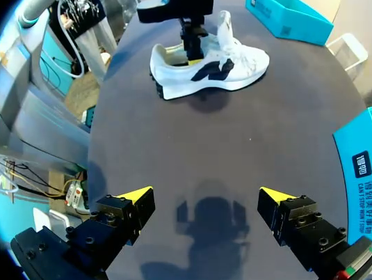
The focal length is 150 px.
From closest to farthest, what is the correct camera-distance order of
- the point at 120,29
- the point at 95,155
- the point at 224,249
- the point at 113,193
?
the point at 224,249, the point at 113,193, the point at 95,155, the point at 120,29

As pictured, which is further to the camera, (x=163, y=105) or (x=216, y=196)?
(x=163, y=105)

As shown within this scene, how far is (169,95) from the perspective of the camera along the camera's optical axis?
328mm

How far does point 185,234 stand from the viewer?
237 millimetres

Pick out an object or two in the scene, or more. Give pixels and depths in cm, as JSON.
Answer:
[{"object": "shoe", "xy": [211, 72], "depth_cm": 27.8}]

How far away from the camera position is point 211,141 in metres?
0.287

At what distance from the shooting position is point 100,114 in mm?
370

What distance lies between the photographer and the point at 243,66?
0.277m

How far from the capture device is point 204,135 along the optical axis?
11.58 inches

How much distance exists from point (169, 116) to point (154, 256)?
12.15 inches

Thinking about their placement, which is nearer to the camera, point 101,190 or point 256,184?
point 256,184

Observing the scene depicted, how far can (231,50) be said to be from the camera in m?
0.247

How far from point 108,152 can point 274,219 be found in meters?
0.352

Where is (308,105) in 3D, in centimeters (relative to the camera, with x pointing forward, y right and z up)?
(27.0, 31.3, 9.1)

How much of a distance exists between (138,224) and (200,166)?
0.199 metres

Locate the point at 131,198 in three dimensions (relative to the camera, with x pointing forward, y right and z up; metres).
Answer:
(0.090, -0.038, -0.040)

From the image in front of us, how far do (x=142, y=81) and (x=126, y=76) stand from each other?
7.8 cm

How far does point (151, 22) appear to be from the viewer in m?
0.160
